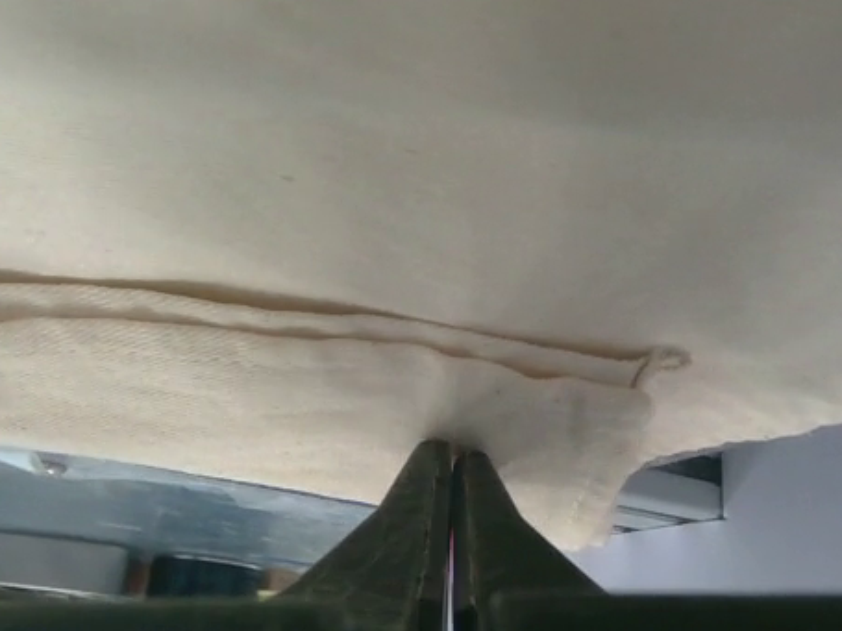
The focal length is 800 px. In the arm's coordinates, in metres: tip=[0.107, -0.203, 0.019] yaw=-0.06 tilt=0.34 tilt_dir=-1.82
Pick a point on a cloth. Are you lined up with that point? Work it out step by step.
Cloth: at (831, 152)
Where the gripper would land: (453, 405)
Error right in the picture ≈ 0.037 m
Error up in the picture ≈ 0.082 m
Picture right, in the arm's axes = (cos(yaw), sin(yaw)) = (cos(-0.06), sin(-0.06)) = (0.998, -0.060)
Picture up, in the arm's axes = (-sin(yaw), cos(yaw)) = (0.060, 0.998)
Move = error right × picture right + error up × picture up = 0.037 × (0.998, -0.060) + 0.082 × (0.060, 0.998) = (0.042, 0.080) m
Target = tip + move = (0.107, -0.203) + (0.042, 0.080) = (0.149, -0.123) m
Distance to move = √(0.042² + 0.080²) = 0.090 m
Lined up (within 0.02 m)? 0.090 ≥ 0.02, so no
